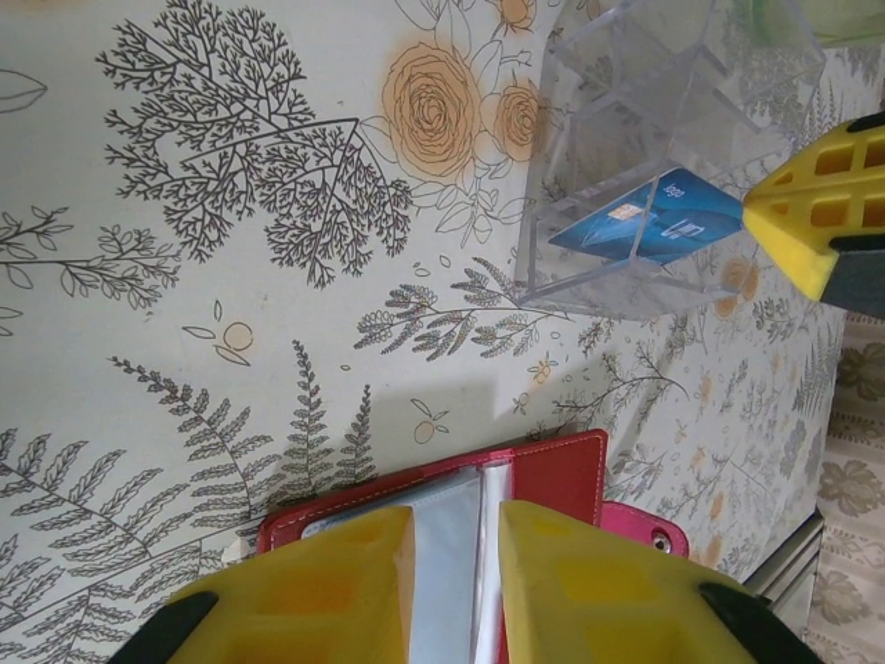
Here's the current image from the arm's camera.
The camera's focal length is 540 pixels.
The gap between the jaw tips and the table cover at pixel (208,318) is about 8.0 centimeters.
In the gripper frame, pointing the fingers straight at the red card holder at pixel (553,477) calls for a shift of 4.3 centimeters right and 8.2 centimeters down.
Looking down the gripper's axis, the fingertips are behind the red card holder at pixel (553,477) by 10.8 centimeters.
